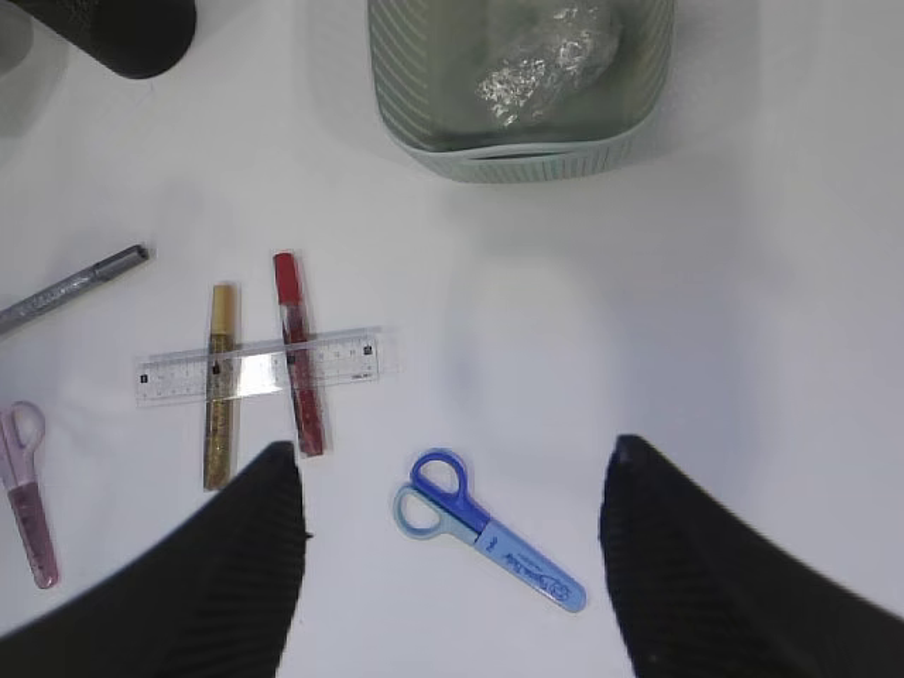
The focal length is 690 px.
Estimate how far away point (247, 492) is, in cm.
9.6
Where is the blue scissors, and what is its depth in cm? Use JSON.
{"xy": [466, 521], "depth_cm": 40.7}
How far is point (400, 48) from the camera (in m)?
0.414
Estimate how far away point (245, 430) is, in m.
0.448
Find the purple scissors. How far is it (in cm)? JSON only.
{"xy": [23, 417], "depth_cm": 48.1}
